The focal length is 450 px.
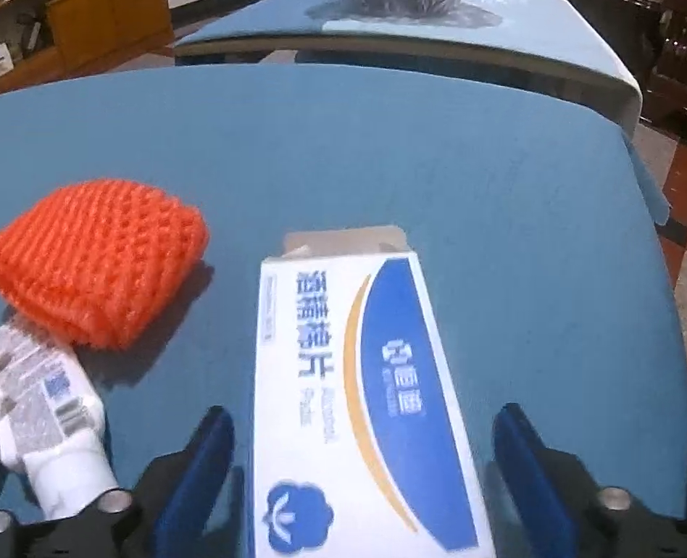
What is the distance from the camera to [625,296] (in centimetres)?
17.0

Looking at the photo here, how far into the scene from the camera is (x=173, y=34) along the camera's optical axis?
2.501 meters

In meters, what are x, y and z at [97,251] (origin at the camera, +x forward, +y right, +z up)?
(0.158, -0.098, 0.012)

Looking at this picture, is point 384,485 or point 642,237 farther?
point 642,237

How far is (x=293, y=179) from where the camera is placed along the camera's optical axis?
242 millimetres

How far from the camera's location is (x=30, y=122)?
38.3 cm

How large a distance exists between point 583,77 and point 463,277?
36.8cm

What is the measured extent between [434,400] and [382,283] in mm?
44

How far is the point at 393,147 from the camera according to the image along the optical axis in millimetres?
261

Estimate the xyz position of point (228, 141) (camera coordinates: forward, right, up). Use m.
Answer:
(0.281, -0.077, 0.092)

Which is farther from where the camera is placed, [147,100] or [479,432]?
[147,100]

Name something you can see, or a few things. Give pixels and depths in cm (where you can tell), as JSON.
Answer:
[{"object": "white-and-blue alcohol pad box", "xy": [371, 424], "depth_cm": 10.4}, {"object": "tube", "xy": [52, 417], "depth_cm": 13.0}, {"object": "net", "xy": [96, 257]}]

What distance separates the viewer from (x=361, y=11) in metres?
0.527

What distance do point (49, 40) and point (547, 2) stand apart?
272.5cm

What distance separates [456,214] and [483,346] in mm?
78

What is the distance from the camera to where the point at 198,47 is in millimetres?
510

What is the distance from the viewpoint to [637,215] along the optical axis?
21.1 cm

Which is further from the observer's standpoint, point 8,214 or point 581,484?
point 8,214
